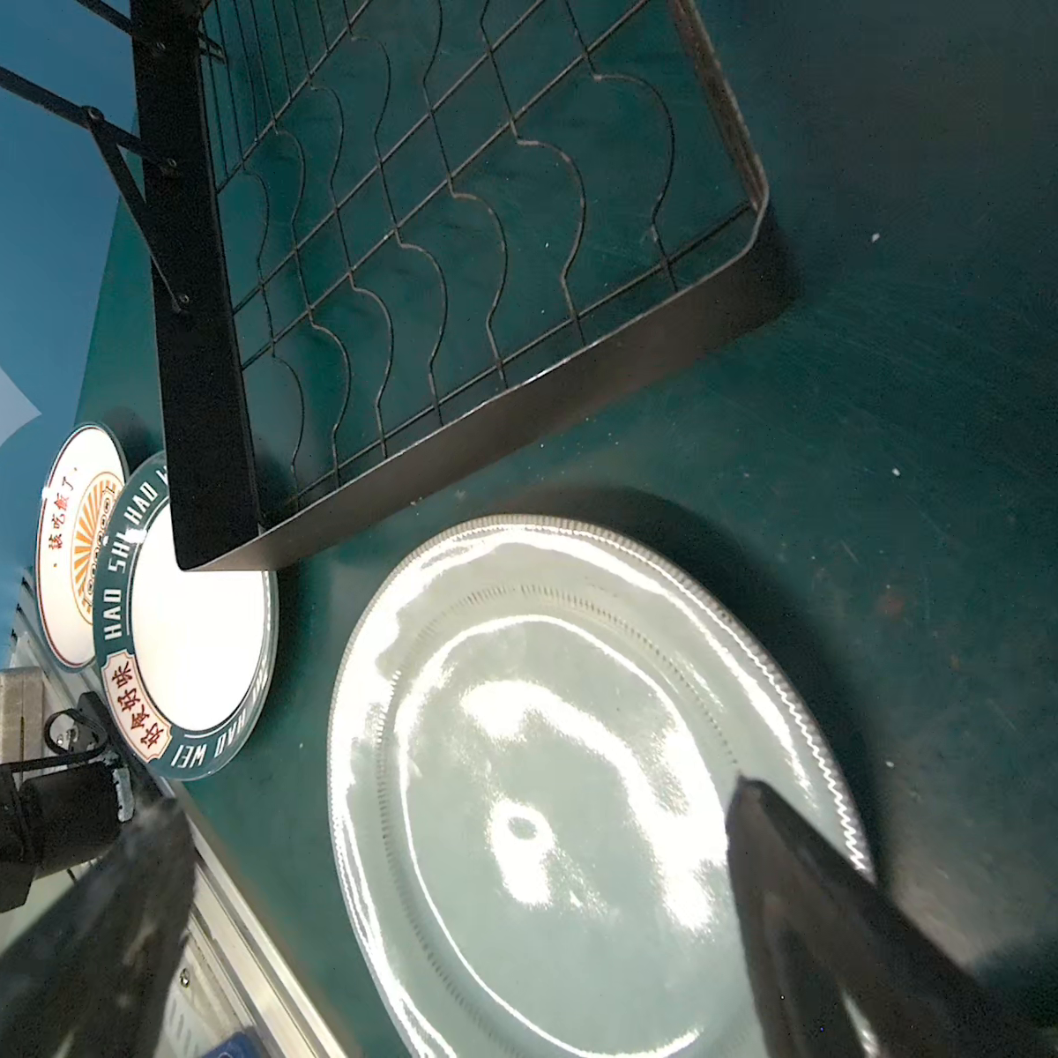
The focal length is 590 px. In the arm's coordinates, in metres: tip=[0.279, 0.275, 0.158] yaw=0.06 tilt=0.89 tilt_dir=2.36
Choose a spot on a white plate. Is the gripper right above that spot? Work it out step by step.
White plate: at (559, 707)
Spot straight below the gripper: (696, 692)
Gap right in the picture ≈ -0.055 m
Gap up in the picture ≈ -0.012 m
Picture right, in the arm's axes = (cos(yaw), sin(yaw)) = (cos(0.06), sin(0.06)) = (0.998, 0.060)
Picture up, in the arm's axes = (-sin(yaw), cos(yaw)) = (-0.060, 0.998)
Move = gap right × picture right + gap up × picture up = -0.055 × (0.998, 0.060) + (-0.012) × (-0.060, 0.998) = (-0.054, -0.015) m
New position = tip + move = (0.279, 0.275) + (-0.054, -0.015) = (0.225, 0.260) m
Distance to move = √((-0.054)² + (-0.015)²) = 0.056 m
Lined up (within 0.02 m)? 0.056 ≥ 0.02, so no
